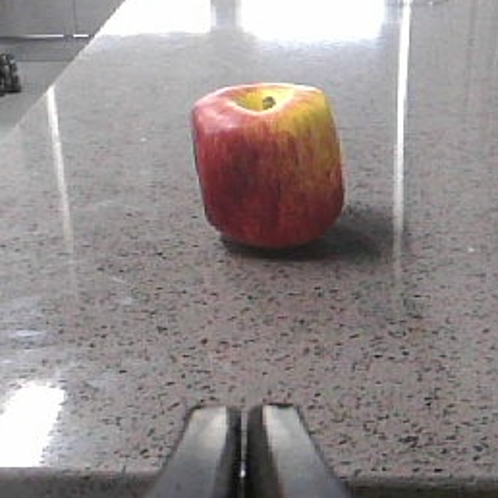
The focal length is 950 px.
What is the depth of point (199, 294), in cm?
38.0
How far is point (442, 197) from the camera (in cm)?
46.1
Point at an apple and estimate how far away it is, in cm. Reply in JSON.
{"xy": [269, 166], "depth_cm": 38.8}
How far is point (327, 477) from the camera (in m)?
0.103
